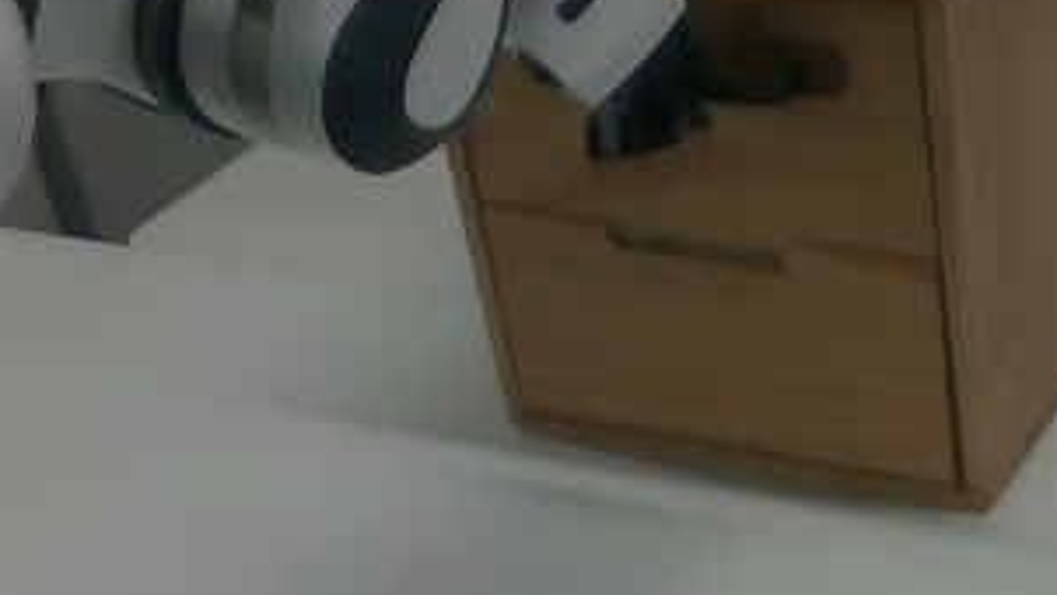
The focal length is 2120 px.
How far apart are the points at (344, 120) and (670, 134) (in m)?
0.268
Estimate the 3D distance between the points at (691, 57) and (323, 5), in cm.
33.3
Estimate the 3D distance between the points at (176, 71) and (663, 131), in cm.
27.7
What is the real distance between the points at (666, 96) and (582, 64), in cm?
15.6
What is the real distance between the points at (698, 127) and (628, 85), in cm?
9.4
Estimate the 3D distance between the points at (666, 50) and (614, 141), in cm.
10.5
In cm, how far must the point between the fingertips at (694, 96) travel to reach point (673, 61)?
2.1
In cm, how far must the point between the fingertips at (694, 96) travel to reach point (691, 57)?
2.2
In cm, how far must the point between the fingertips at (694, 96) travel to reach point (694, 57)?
2.2
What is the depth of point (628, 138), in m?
1.027
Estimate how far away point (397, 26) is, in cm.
82.3
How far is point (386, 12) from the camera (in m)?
0.822
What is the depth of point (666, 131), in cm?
106.8
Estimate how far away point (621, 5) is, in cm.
91.1
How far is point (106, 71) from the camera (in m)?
0.871
